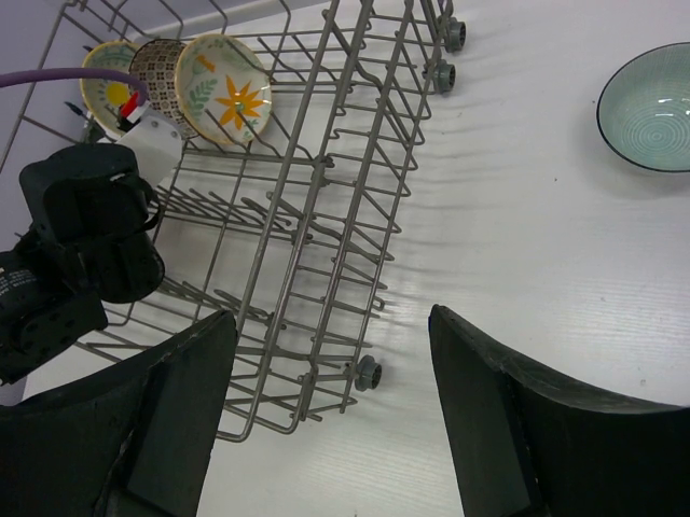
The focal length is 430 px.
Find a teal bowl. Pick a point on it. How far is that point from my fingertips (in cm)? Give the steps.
Where the fingertips would meet: pixel (332, 316), depth ≈ 14.9 cm
Teal bowl: pixel (643, 110), depth ≈ 37.3 cm
Forward = object depth - fingertip depth = 37.3 - 14.9 = 22.4 cm
Right of the fingertips ≈ 26.7 cm
Down from the fingertips ≈ -15.3 cm
Total distance = sqrt(forward^2 + right^2 + down^2) = sqrt(22.4^2 + 26.7^2 + (-15.3)^2) = 38.1 cm
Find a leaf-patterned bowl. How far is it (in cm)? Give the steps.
Location: (221, 78)
Edge pixels: (223, 35), (223, 143)
Apparent size = 143 - 35 = 108 px
Actual size ≈ 11.9 cm
Depth = focal length * actual size / apparent size = 430 * 11.9 / 108 = 47.4 cm
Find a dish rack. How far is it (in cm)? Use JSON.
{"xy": [291, 210], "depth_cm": 25.9}
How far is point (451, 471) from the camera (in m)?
0.393
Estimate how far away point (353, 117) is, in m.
0.492
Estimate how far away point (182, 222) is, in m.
0.558
